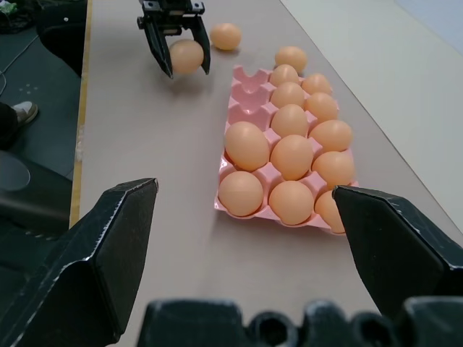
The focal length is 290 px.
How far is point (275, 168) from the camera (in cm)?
27.7
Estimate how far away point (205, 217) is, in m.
0.262
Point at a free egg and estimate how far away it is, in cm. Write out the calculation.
Location: (225, 36)
Endpoints: (226, 23), (226, 50)
Apparent span = 50 − 23 = 27 px
True span ≈ 3.9 cm
Depth = focal length × true span ÷ apparent span = 290 × 3.9 ÷ 27 = 41.9 cm
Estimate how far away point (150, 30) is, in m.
0.335
